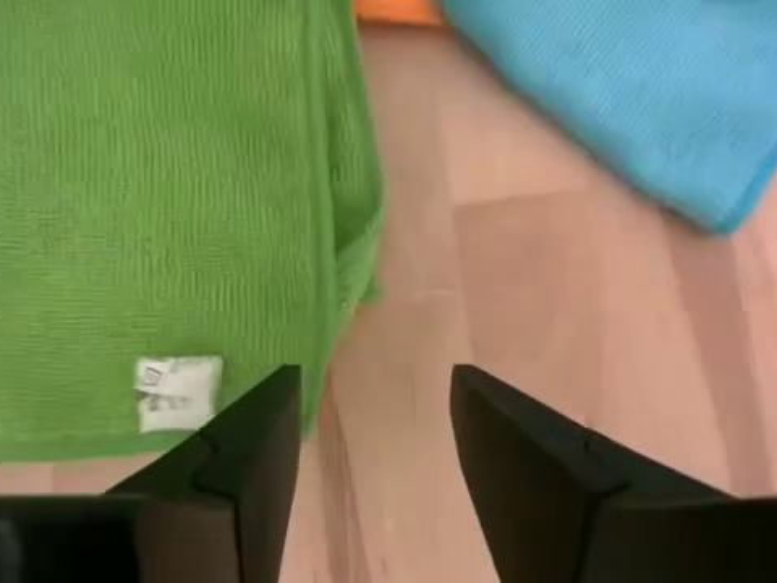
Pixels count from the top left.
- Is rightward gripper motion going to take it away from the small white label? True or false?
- True.
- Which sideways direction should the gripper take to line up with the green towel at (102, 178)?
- Left.
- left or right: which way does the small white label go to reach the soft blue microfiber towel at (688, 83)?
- Right.
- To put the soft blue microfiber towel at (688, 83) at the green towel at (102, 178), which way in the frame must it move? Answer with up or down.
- Down.
